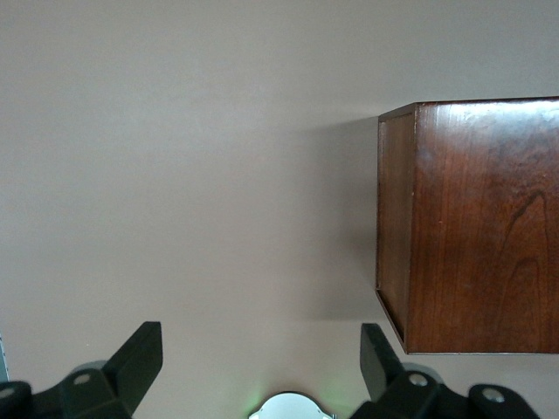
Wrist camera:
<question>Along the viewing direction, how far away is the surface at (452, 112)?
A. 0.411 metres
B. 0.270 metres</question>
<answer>A.</answer>
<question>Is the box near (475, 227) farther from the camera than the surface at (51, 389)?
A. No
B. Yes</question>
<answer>B.</answer>
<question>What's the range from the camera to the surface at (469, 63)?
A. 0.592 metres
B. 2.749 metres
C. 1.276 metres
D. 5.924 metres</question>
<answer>A.</answer>
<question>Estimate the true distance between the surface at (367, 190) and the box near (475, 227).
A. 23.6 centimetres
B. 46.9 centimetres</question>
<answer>A.</answer>
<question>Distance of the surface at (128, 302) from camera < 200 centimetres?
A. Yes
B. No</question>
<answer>A.</answer>
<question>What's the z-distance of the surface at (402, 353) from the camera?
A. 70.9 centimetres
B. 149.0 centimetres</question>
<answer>A.</answer>
